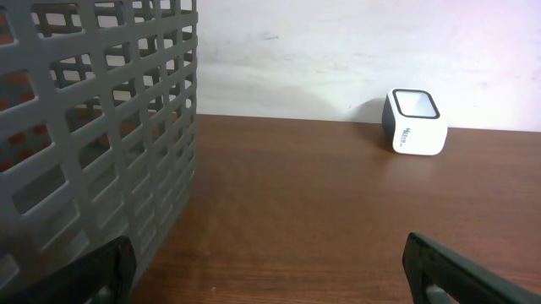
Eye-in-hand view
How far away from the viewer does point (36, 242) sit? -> 12.5 cm
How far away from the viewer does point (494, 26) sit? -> 52.0 cm
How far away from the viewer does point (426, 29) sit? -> 53.0 cm
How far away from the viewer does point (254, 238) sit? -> 32.6 cm
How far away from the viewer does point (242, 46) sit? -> 56.8 cm
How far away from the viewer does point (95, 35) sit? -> 14.0 cm
